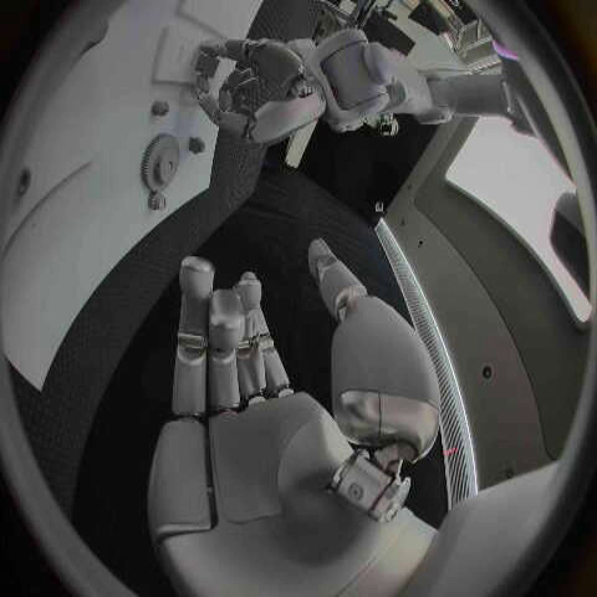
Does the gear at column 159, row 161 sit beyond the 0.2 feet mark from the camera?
Yes.
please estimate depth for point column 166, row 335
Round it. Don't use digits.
Two feet.
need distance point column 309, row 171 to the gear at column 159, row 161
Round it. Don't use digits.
Eight feet.
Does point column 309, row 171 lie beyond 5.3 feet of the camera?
Yes.
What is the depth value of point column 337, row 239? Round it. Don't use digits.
Five feet.
